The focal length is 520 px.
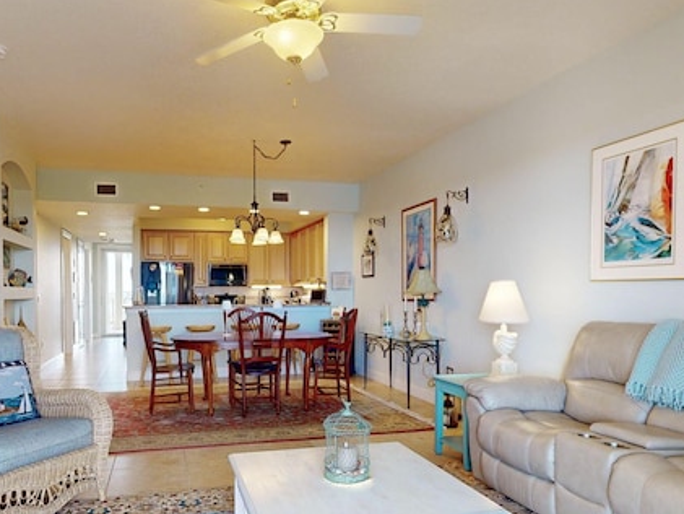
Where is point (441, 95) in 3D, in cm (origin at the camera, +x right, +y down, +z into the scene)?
(71, -118, 411)

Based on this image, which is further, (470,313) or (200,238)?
(200,238)

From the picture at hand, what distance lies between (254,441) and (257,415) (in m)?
0.81

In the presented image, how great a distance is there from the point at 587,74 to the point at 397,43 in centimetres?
130

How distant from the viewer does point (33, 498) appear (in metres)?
2.12

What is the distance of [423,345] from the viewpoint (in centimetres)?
492

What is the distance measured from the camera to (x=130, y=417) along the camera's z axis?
4305mm

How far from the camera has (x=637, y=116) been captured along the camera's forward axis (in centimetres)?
328

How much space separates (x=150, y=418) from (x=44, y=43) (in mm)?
2973

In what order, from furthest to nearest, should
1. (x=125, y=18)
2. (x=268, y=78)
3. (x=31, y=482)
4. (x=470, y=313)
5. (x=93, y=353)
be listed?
1. (x=93, y=353)
2. (x=470, y=313)
3. (x=268, y=78)
4. (x=125, y=18)
5. (x=31, y=482)

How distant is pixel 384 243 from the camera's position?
6.35 meters

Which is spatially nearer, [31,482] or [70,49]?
[31,482]

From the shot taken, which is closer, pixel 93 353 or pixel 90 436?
pixel 90 436

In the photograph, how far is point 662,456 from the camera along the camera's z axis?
2.25 m

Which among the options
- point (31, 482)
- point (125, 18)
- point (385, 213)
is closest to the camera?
point (31, 482)

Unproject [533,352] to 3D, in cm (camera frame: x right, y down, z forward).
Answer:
(137, 70, 389)

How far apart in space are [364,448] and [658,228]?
2170 mm

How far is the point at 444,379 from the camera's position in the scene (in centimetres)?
356

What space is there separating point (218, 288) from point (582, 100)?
6.43 metres

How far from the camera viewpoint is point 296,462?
6.92ft

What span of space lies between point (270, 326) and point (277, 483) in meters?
2.90

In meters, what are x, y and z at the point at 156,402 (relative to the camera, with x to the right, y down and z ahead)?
(-1.77, 1.39, 4.67)

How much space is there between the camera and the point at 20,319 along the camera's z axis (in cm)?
509
